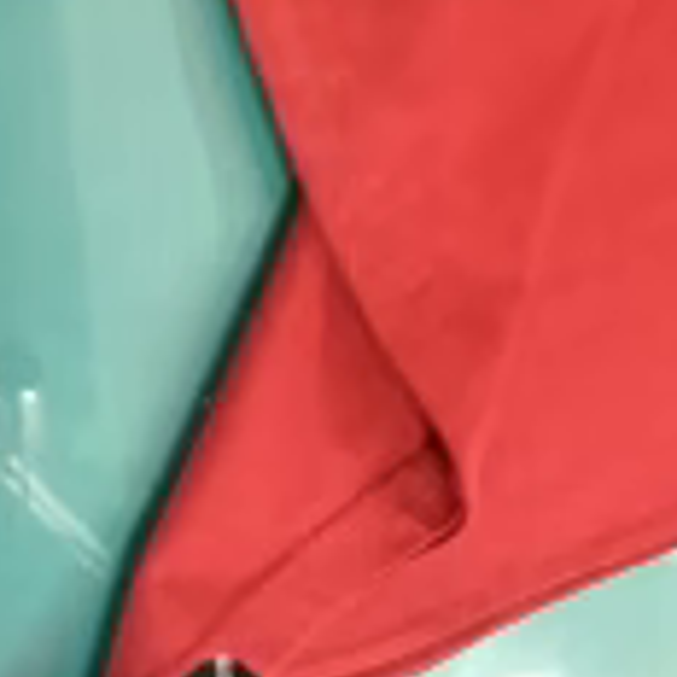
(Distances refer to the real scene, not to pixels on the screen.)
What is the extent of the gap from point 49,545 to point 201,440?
1.64 inches

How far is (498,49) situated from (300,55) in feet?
0.161

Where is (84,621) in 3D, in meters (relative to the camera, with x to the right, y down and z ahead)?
(-0.059, 0.066, 0.320)

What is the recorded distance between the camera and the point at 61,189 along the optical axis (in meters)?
0.287

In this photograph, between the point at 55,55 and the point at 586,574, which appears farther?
the point at 586,574

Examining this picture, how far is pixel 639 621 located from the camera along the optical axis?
1.404ft

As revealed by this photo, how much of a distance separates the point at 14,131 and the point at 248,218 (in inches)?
2.26

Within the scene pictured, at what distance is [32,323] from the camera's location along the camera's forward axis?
29.2 cm

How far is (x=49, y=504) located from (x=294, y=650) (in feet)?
0.258

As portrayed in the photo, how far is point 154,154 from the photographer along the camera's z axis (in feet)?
0.970

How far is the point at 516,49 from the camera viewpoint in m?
0.329

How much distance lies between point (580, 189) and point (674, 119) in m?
0.032

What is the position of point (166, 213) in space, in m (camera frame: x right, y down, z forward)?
(-0.037, -0.027, 0.301)

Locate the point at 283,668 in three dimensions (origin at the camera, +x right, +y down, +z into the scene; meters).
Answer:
(-0.014, 0.083, 0.347)

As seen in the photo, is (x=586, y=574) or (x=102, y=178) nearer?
(x=102, y=178)

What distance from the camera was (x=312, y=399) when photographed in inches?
12.82

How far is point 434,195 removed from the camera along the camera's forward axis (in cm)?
32.8

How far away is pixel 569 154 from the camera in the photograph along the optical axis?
348 mm

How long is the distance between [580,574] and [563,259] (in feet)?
0.318

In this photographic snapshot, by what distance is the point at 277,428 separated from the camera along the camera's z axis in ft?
1.058
